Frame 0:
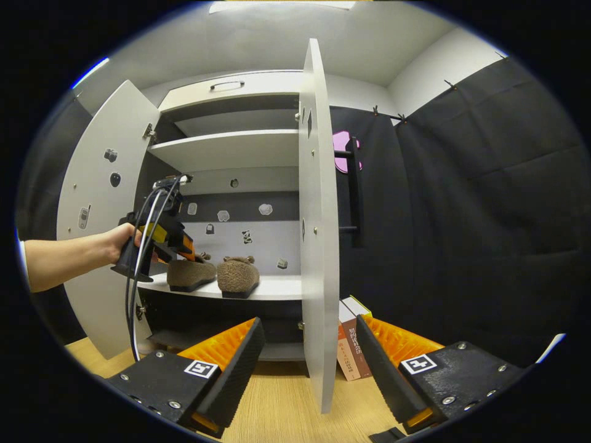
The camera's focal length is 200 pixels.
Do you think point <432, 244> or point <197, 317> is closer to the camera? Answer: The closer one is point <197, 317>.
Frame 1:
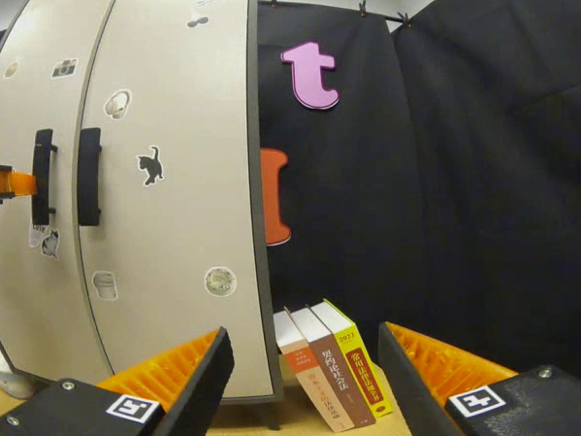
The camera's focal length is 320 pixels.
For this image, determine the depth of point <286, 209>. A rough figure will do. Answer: The depth is 88 cm.
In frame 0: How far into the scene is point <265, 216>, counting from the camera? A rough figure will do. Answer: 73 cm.
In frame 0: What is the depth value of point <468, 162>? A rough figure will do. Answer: Around 52 cm.
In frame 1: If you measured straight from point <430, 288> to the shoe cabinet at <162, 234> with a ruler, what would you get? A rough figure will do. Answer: Straight line: 85 cm.
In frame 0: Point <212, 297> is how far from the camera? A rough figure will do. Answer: That's 39 cm.
